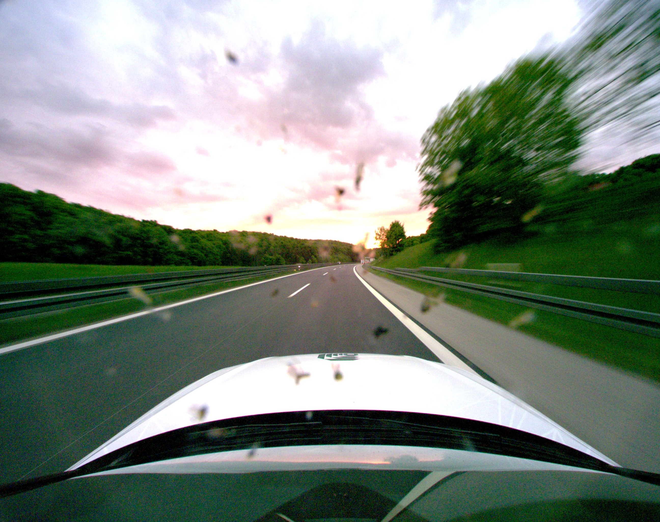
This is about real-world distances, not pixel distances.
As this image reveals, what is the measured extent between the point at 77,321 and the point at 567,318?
11.6m

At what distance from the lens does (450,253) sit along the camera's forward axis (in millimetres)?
22218

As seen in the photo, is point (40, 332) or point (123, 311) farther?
point (123, 311)

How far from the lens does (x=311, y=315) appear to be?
709cm

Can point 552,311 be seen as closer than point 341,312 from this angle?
Yes

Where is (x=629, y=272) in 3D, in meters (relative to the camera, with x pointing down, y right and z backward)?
(0.36, 8.58, -7.17)

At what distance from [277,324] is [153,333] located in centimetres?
262

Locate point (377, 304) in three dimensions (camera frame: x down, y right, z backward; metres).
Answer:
(1.61, 1.55, -8.91)

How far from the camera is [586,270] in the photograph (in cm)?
863

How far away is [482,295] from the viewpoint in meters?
7.17

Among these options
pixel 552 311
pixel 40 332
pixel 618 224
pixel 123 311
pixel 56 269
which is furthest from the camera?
pixel 56 269

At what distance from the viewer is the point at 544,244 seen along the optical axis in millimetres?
12281

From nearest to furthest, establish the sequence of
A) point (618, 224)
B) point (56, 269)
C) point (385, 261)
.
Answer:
point (618, 224) < point (56, 269) < point (385, 261)

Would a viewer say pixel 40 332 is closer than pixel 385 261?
Yes

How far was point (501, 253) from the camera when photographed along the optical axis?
1505cm

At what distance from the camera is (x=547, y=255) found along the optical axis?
11.3 metres

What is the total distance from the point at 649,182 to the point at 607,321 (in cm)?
1600

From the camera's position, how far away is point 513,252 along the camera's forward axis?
45.5 feet

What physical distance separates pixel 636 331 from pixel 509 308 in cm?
372

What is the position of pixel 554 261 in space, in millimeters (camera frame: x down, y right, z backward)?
(62, 9048, -10137)

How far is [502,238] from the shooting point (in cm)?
1559

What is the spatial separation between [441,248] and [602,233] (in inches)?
522

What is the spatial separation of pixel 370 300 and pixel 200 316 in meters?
5.96
